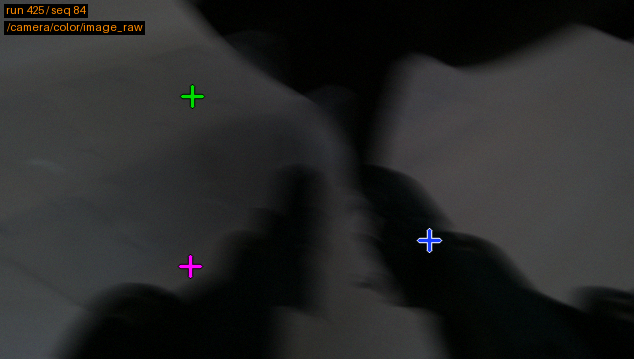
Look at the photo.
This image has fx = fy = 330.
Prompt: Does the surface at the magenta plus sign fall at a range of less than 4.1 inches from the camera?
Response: no

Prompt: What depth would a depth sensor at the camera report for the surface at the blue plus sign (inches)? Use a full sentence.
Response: The depth of the surface at the blue plus sign is 3.0 inches.

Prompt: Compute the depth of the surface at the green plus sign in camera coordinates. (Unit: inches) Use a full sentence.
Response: The range from the camera to the surface at the green plus sign is 7.0 inches.

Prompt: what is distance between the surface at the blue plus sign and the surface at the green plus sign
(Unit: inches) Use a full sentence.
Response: The estimated distance from the surface at the green plus sign to the surface at the blue plus sign is 6.0 inches.

